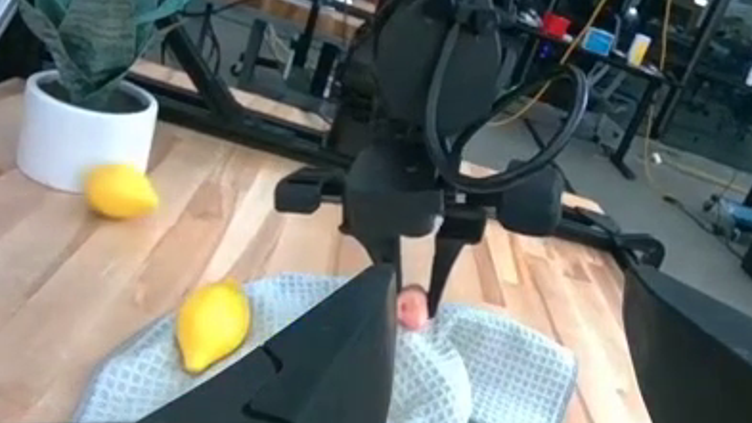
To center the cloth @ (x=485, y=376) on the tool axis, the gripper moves 0.3 cm to the right and 25.1 cm down.
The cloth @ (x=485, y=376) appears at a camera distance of 48.3 cm.
